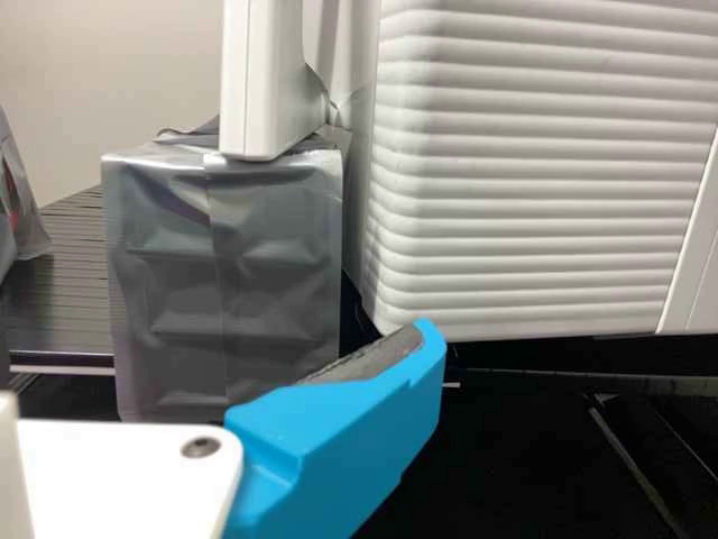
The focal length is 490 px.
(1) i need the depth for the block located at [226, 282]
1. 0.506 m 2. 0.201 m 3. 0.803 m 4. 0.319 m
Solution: 2
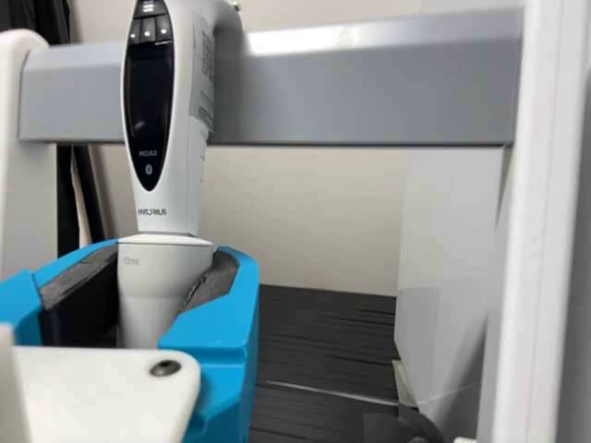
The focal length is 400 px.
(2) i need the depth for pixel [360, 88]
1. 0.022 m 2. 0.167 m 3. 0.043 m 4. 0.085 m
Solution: 2
